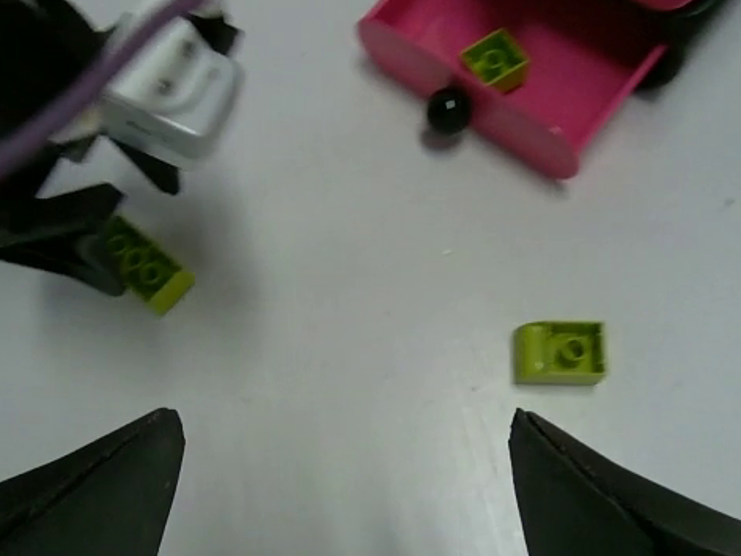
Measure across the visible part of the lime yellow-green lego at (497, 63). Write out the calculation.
Real span ≈ 3.9 cm
Opposite edges: (482, 40), (513, 87)
Span in the image = √((513 - 482)² + (87 - 40)²) = 56 px
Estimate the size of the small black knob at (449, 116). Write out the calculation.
Real span ≈ 2.9 cm
Opposite edges: (449, 87), (449, 134)
Span in the image = 134 - 87 = 47 px
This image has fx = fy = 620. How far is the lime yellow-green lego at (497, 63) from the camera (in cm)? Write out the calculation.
Distance = focal length · real span / span in the image = 620 · 3.9 / 56 = 43.2 cm
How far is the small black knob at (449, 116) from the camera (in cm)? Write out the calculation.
Distance = focal length · real span / span in the image = 620 · 2.9 / 47 = 38.3 cm
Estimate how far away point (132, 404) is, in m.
0.38
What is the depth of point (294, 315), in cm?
38.6
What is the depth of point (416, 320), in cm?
37.8
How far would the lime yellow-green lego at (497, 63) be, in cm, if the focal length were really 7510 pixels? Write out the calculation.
Distance = focal length · real span / span in the image = 7510 · 3.9 / 56 = 523.0 cm
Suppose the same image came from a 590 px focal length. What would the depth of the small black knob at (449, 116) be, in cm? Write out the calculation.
Distance = focal length · real span / span in the image = 590 · 2.9 / 47 = 36.4 cm
